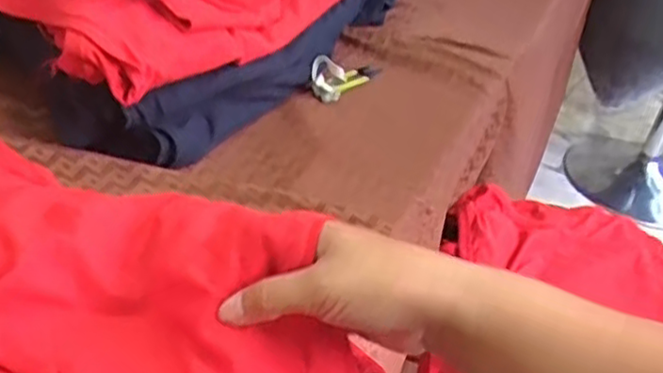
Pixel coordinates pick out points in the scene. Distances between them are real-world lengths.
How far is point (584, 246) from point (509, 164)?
0.740ft

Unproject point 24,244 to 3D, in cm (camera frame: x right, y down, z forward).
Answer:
(-17.6, 3.3, 40.4)

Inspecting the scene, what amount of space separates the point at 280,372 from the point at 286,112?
1.284 ft

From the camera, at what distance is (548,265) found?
0.864 m

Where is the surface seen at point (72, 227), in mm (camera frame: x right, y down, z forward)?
(-156, 25, 422)

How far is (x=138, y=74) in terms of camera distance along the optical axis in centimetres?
52.0

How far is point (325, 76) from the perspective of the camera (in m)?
0.746

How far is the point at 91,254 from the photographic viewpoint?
1.354 feet

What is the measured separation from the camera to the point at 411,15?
0.966m

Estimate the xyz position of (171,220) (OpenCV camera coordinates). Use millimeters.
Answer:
(-102, 22, 452)

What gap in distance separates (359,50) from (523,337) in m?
0.583

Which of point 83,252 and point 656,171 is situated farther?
point 656,171

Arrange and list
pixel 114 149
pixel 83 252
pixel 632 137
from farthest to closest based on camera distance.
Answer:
pixel 632 137, pixel 114 149, pixel 83 252

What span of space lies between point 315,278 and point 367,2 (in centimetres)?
61.0

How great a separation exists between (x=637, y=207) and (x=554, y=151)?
0.319 m

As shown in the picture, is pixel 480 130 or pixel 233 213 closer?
pixel 233 213

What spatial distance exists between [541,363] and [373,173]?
0.287 metres

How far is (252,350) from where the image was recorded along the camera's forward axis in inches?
13.68

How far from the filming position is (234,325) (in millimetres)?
352

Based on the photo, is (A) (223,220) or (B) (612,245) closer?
(A) (223,220)

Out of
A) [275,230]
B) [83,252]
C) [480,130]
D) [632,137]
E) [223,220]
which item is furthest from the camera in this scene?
[632,137]

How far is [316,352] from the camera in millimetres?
365

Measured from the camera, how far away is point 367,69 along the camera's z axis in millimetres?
821
